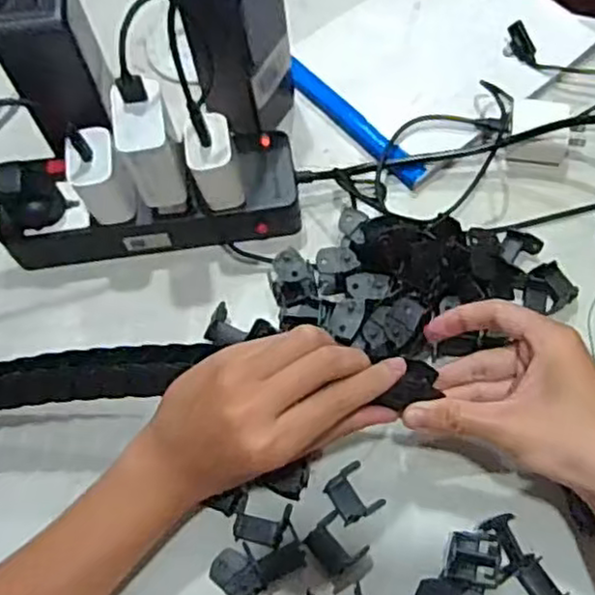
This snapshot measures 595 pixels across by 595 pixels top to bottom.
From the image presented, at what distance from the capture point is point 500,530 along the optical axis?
1.289 ft

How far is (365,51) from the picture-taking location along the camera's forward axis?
2.014 ft

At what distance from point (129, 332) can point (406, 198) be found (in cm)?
22.5

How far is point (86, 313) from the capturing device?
50.6cm

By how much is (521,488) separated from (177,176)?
296mm

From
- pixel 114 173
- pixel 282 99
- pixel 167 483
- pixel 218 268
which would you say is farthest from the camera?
pixel 282 99

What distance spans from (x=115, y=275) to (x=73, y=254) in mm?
31

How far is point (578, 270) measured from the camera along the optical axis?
0.487m

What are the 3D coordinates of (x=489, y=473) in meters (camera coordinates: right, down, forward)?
(0.124, 0.114, 0.424)

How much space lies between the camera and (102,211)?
0.489 metres

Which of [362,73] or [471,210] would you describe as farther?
[362,73]

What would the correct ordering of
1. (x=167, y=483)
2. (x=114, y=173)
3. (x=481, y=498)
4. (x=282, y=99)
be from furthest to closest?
(x=282, y=99) → (x=114, y=173) → (x=481, y=498) → (x=167, y=483)

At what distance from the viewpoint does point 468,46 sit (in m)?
0.593

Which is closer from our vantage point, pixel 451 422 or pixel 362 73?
pixel 451 422

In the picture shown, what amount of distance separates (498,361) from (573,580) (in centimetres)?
14.4

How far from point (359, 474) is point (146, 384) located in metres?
0.142

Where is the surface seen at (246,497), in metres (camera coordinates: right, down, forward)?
(-0.032, 0.127, 0.429)

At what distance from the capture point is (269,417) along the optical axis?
329 mm

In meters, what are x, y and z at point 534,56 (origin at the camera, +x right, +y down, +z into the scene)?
(0.196, -0.196, 0.574)

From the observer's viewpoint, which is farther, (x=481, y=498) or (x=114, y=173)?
(x=114, y=173)

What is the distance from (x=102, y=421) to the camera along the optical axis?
46.4cm

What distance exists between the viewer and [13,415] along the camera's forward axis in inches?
18.49

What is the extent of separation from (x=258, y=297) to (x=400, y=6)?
301 millimetres
